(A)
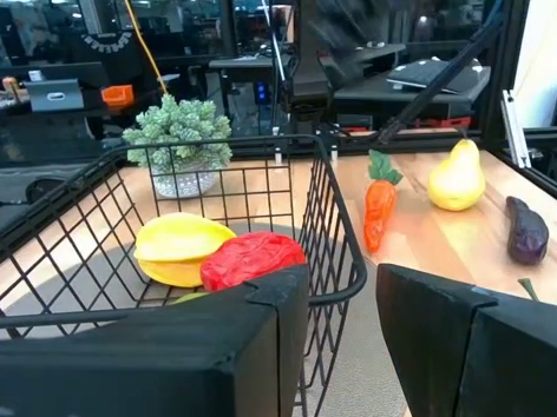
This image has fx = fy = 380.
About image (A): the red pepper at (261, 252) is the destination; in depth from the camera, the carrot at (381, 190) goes closer
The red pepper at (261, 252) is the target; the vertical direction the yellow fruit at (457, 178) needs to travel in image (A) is down.
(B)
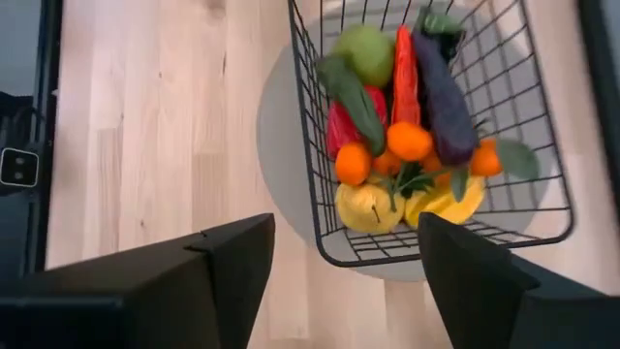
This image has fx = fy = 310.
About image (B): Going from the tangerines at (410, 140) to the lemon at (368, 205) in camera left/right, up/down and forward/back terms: 3.4 centimeters to the left, 6.2 centimeters down and 2.5 centimeters forward.
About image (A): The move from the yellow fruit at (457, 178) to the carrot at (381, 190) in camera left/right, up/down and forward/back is 9.4 centimeters to the left, 1.4 centimeters down and 1.5 centimeters forward.
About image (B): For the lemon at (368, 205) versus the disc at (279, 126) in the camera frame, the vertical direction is down.
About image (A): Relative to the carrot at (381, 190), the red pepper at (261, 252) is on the left in the image.
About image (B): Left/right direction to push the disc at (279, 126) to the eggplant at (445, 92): right.
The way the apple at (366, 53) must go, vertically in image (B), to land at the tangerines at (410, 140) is down.
